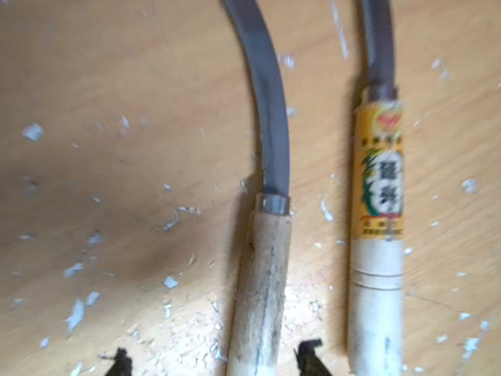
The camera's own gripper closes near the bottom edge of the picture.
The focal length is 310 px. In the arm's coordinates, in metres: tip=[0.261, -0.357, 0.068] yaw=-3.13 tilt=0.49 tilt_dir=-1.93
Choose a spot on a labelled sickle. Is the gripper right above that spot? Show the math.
Labelled sickle: at (379, 183)
Going straight down, the gripper lands at: (188, 302)
Gap right in the image ≈ 0.088 m
Gap up in the image ≈ 0.054 m
Image right, in the arm's axes = (cos(yaw), sin(yaw)) = (cos(-3.13), sin(-3.13)) = (-1.000, -0.012)
Image up, in the arm's axes = (-sin(yaw), cos(yaw)) = (0.012, -1.000)
Move = gap right × image right + gap up × image up = 0.088 × (-1.000, -0.012) + 0.054 × (0.012, -1.000) = (-0.087, -0.055) m
New position = tip + move = (0.261, -0.357) + (-0.087, -0.055) = (0.174, -0.412) m
Length of the move = √((-0.087)² + (-0.055)²) = 0.103 m
Lined up (within 0.02 m)? 0.103 ≥ 0.02, so no
